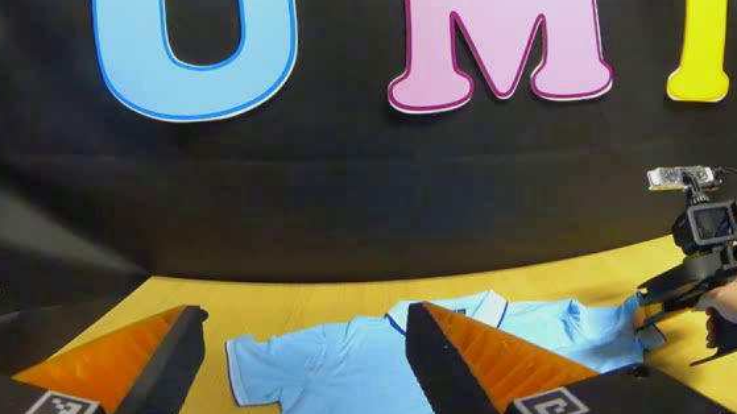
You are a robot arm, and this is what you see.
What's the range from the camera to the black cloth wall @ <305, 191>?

The depth is 60.5 centimeters.

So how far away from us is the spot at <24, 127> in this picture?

The spot at <24, 127> sits about 50.2 centimeters away.

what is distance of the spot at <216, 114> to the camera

Roughly 52.3 centimeters from the viewpoint.

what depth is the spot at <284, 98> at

It's about 52.5 centimeters away.

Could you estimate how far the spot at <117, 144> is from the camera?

I'd say 53.8 centimeters.

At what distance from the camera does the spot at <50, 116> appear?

50.1 centimeters from the camera.

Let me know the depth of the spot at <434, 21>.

It's about 49.2 centimeters away.

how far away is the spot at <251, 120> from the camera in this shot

It's 53.6 centimeters away.

